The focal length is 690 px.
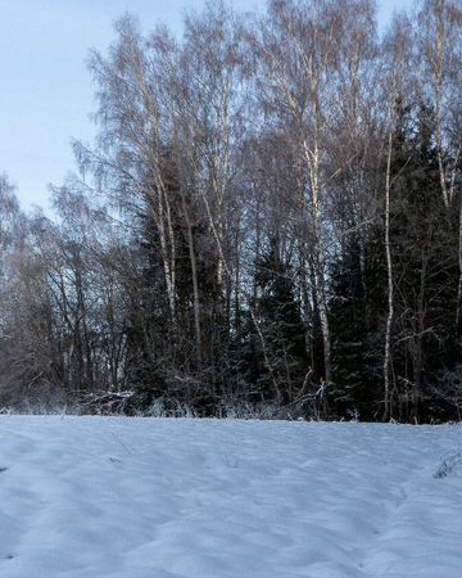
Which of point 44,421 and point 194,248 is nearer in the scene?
point 44,421

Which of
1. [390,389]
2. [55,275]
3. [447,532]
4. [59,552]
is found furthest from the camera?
[55,275]

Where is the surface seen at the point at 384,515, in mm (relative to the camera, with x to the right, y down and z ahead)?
(1146, 1693, 5001)

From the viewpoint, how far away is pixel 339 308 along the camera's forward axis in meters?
19.1

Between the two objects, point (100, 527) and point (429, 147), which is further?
point (429, 147)

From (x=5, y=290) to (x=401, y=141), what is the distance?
1455 centimetres

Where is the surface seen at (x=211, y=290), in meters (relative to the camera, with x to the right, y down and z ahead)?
(-0.55, 0.08, 20.07)

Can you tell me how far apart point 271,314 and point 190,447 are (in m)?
11.5

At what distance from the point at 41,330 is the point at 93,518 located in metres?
20.4

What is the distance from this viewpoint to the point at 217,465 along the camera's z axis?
6.72 m

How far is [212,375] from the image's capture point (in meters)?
18.4

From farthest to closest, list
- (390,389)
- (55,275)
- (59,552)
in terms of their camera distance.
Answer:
(55,275) → (390,389) → (59,552)

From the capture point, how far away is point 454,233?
63.4 ft

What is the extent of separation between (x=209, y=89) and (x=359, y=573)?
1765 centimetres

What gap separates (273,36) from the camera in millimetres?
18325

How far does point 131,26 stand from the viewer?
20.1m

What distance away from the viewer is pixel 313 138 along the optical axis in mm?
17919

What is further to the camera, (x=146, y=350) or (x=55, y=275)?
(x=55, y=275)

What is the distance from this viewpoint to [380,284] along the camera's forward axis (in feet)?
62.6

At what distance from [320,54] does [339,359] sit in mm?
7814

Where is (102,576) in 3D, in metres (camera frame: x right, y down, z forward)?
(-0.62, 1.37, 3.24)

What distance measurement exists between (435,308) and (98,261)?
1051 centimetres

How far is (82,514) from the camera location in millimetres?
4384
